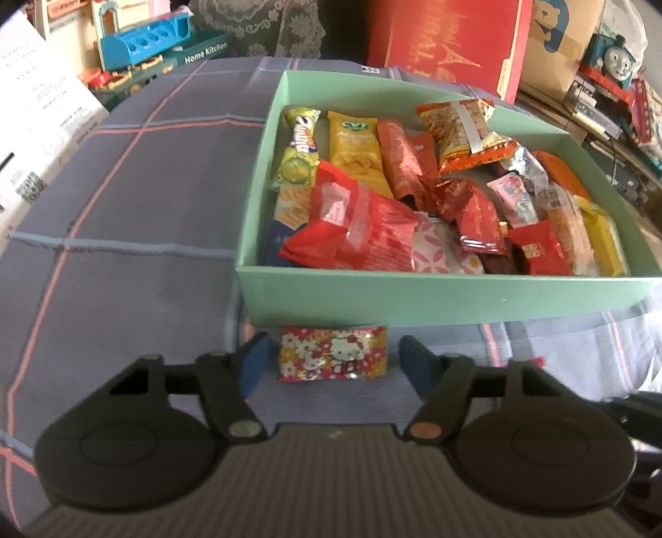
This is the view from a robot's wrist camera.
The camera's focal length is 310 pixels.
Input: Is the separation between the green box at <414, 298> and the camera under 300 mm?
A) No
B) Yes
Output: B) Yes
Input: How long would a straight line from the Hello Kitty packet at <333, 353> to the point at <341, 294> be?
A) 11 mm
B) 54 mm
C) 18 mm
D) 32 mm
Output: D) 32 mm
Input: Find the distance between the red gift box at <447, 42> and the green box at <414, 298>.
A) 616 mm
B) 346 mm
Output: A) 616 mm
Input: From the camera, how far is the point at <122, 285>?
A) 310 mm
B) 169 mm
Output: B) 169 mm
